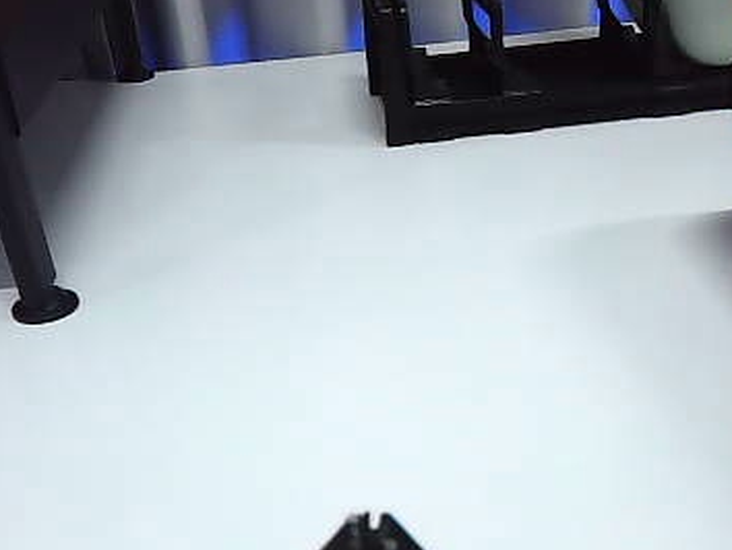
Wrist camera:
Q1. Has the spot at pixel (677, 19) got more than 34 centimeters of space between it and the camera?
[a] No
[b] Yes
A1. [b]

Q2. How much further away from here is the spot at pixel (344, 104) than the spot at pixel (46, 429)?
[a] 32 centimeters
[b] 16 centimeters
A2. [a]

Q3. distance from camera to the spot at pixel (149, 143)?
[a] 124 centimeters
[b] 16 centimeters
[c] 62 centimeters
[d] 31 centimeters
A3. [c]

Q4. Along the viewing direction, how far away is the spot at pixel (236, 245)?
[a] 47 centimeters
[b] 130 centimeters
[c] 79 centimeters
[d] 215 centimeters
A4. [a]

